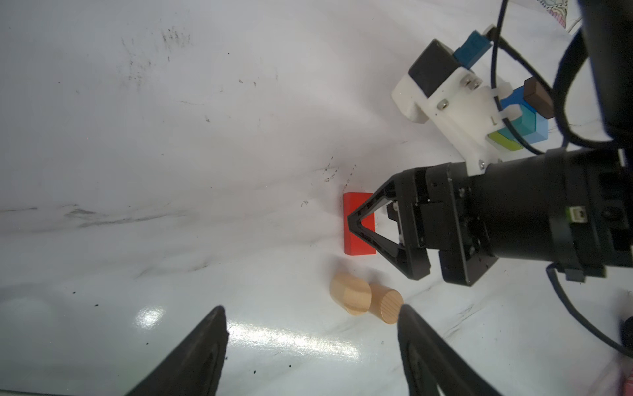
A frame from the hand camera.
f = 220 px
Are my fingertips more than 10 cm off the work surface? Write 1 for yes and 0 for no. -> 1.
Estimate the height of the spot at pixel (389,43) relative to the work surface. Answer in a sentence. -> Its height is 0.0 cm.
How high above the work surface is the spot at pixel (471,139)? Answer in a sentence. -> Its height is 12.2 cm.
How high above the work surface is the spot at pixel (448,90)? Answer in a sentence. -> It's 11.5 cm up.
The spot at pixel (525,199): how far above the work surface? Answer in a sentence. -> It's 14.5 cm up.
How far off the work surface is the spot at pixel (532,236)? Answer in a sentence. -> It's 14.4 cm up.
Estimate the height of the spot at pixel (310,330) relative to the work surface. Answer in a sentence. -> Its height is 0.0 cm.
